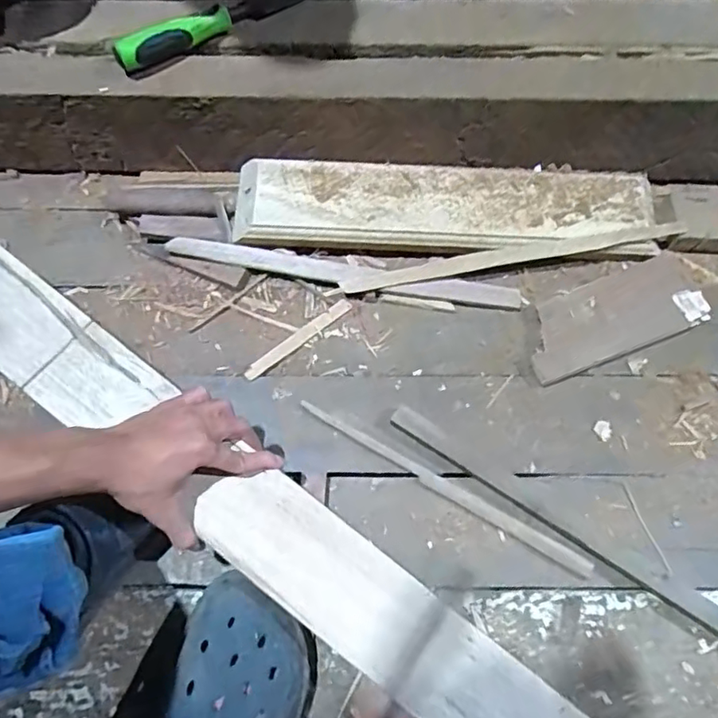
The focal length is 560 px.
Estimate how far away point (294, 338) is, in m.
0.614
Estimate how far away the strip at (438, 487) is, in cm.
55.8
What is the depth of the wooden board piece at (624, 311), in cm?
61.1
